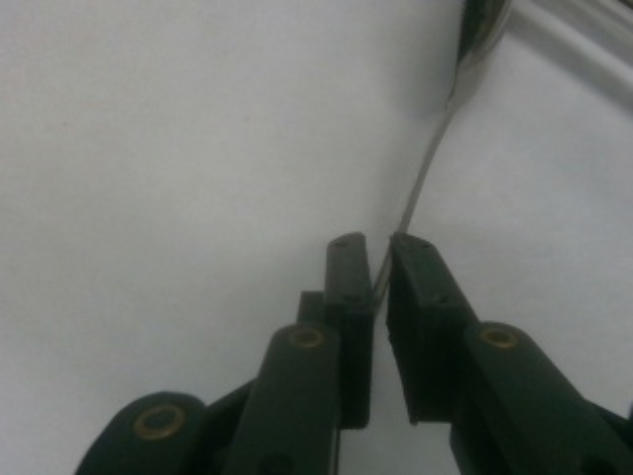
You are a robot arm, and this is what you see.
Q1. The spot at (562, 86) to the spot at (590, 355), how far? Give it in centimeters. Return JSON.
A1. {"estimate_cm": 7.8}

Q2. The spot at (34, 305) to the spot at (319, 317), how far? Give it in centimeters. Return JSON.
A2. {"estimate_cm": 9.1}

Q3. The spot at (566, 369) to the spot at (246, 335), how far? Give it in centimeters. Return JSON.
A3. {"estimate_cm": 9.2}

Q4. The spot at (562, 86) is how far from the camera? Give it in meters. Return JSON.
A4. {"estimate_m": 0.120}

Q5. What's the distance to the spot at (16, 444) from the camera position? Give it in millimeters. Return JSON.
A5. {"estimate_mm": 125}

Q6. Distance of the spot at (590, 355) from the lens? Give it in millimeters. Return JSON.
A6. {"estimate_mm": 119}

